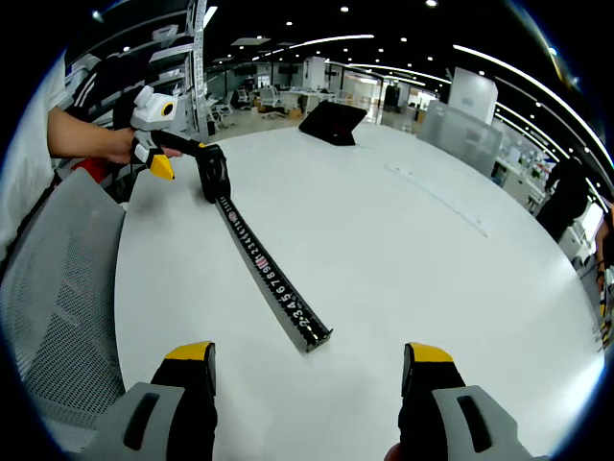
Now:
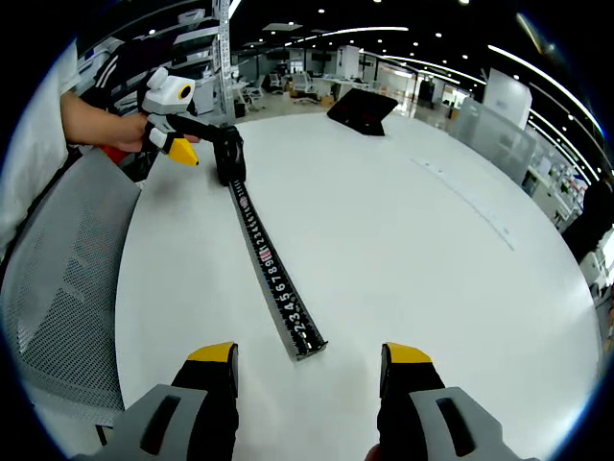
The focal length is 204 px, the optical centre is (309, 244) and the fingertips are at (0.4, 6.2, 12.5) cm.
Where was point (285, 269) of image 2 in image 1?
[283, 273]
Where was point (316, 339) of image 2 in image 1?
[321, 330]
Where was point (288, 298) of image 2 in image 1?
[289, 298]
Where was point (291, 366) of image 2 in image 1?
[300, 358]
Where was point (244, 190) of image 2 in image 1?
[231, 206]
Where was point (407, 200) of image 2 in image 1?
[383, 203]
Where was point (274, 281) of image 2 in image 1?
[274, 285]
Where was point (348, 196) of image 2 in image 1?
[329, 204]
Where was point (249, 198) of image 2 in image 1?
[238, 212]
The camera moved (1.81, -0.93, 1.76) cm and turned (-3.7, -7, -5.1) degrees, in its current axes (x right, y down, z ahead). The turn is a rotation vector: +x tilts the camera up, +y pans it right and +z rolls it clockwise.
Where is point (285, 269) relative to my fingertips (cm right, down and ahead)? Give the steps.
Same point in image 1: (283, 273)
Lens distortion: small
Corrected for the turn = (283, 273) rotated by (3.7, 7, 5.1) degrees = (306, 258)
Shift in x = 306 - 285 = 21 px
Pixels from centre = 306 - 309 = -3 px
Depth = (focal length * move right - pixels from centre * move ahead) / shift = (204 * 1.81 - (-3) * 1.76) / 21 = (369.24 - (-5.28)) / 21 = 374.52 / 21 = 17.8 cm
Right of the camera = (x - centre x) * depth / focal length = (285 - 309) * 17.8 / 204 = -2.1 cm
Down from the camera = (y - centre y) * depth / focal length = (269 - 244) * 17.8 / 204 = 2.2 cm
Offset = (right, down, depth) - fingertips = (-2.1, 2.2, 17.8) - (0.4, 6.2, 12.5) = (-2.5, -4.0, 5.3) cm
Would closing now pinch that exact spot? no
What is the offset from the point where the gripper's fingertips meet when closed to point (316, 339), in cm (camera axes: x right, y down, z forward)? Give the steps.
Same point in image 1: (321, 330)
Lens distortion: small
Corrected for the turn = (321, 330) rotated by (3.7, 7, 5.1) degrees = (339, 318)
Shift in x = 339 - 316 = 23 px
Pixels from centre = 339 - 309 = 30 px
Depth = (focal length * move right - pixels from centre * move ahead) / shift = (204 * 1.81 - 30 * 1.76) / 23 = (369.24 - 52.8) / 23 = 316.44 / 23 = 13.8 cm
Right of the camera ≈ 0.5 cm
Down from the camera ≈ 7.0 cm
Offset = (right, down, depth) - fingertips = (0.5, 7.0, 13.8) - (0.4, 6.2, 12.5) = (0.1, 0.8, 1.3) cm
Would closing now pinch that exact spot? maybe
